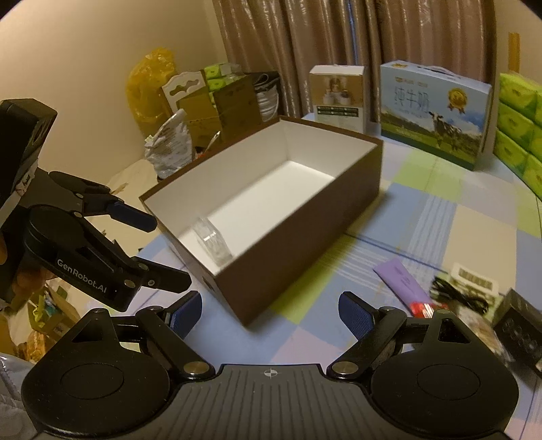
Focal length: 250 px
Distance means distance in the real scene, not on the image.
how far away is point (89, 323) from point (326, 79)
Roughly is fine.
640 mm
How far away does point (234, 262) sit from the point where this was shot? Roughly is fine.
245 mm
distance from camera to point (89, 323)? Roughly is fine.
67 mm
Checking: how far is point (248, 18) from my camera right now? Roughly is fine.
1304 mm
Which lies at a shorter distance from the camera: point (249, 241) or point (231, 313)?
Point (231, 313)
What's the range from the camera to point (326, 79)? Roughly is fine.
521 mm
